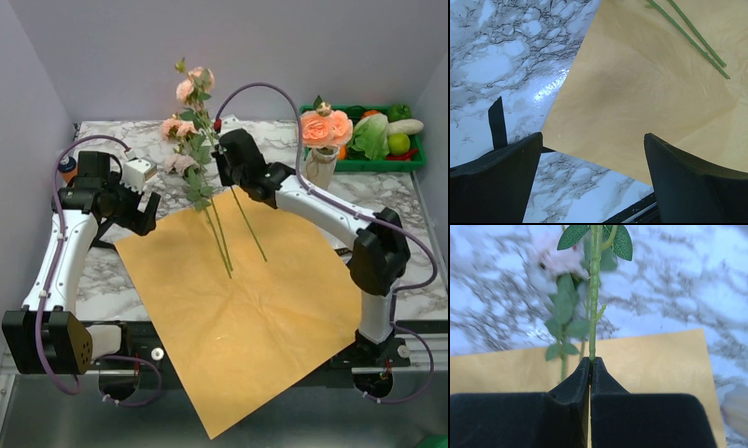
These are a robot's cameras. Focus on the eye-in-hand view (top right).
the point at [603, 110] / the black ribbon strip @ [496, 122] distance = 18.3 centimeters
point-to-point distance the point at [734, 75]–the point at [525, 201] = 36.0 centimeters
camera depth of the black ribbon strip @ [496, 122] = 30.8 centimeters
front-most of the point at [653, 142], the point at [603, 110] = The point at [653, 142]
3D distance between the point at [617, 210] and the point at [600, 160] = 11.7 centimeters
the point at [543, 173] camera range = 33.0 centimeters
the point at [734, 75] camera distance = 30.9 centimeters
